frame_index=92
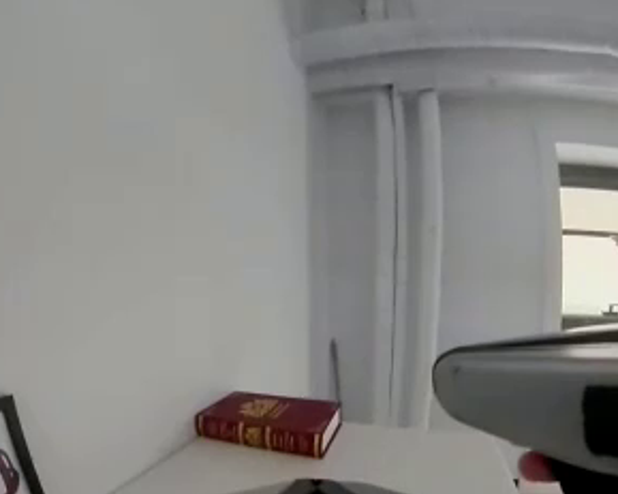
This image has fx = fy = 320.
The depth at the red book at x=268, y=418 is 0.579 meters.
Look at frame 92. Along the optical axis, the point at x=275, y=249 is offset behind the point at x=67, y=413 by 0.713 meters.
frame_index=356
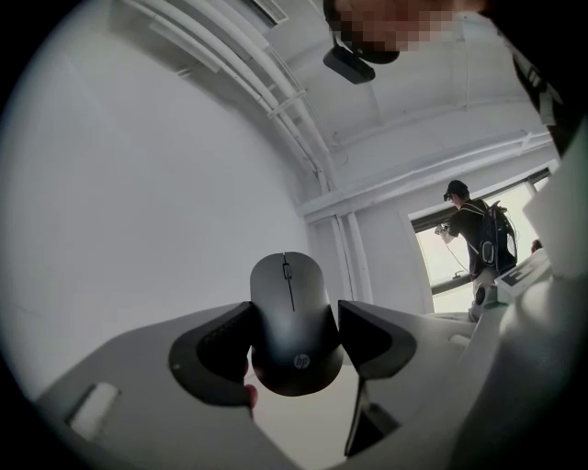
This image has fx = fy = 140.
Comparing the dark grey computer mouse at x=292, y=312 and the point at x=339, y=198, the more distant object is the point at x=339, y=198.
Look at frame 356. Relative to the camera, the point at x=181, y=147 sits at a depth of 0.543 meters.
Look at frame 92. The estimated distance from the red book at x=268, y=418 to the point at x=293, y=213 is 0.803 meters.
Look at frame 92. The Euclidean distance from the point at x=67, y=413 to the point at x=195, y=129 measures 0.585 meters.
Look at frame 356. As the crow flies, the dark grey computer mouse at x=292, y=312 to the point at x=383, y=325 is 0.056 meters.
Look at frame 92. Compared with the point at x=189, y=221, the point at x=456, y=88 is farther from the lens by 0.832 meters.
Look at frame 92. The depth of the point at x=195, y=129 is 0.675 meters.
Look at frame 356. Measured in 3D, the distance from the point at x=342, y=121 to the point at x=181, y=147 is 2.130 meters.
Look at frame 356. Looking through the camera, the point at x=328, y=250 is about 1.718 meters away.
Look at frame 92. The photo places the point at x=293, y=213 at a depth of 1.229 meters.
